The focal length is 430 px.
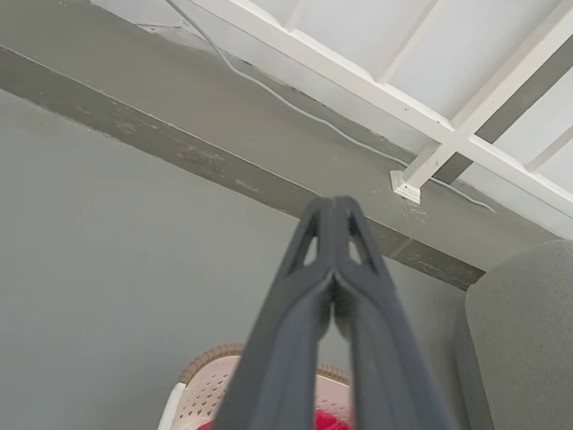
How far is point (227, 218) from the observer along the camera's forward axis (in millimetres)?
740

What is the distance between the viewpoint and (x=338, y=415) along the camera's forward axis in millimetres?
486

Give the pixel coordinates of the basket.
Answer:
[203, 389]

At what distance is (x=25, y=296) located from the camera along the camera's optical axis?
51.7 cm

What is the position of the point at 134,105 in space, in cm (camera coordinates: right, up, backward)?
(-24.2, 17.4, -69.0)

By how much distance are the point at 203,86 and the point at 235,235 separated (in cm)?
30.3

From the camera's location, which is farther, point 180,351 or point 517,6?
point 517,6

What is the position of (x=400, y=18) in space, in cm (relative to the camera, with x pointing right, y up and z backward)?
(25.2, 43.7, -91.9)

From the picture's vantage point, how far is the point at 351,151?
3.090 ft

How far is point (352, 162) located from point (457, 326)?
385 millimetres

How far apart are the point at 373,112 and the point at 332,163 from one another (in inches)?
9.80

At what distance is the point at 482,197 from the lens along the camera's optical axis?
113.4 centimetres

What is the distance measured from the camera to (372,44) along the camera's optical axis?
96.1cm

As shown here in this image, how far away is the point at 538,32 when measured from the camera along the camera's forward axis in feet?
2.288

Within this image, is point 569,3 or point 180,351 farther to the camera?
point 569,3

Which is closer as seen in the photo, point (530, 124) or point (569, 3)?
point (569, 3)

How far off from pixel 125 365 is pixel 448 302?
63.6 centimetres

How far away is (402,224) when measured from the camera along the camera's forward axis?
0.853 m
